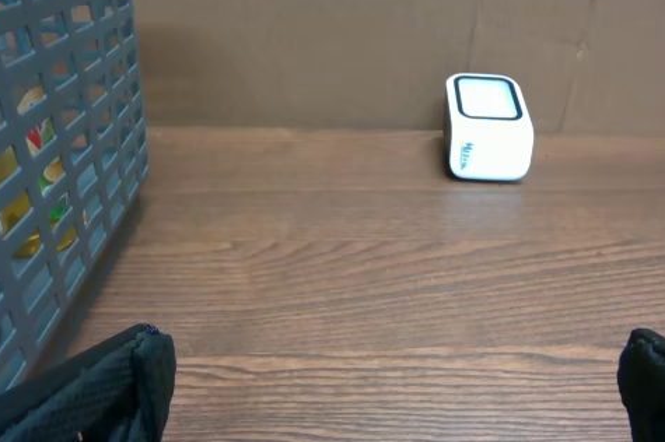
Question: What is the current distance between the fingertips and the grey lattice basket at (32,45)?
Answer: 23.4cm

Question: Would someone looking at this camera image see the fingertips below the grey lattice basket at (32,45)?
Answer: yes

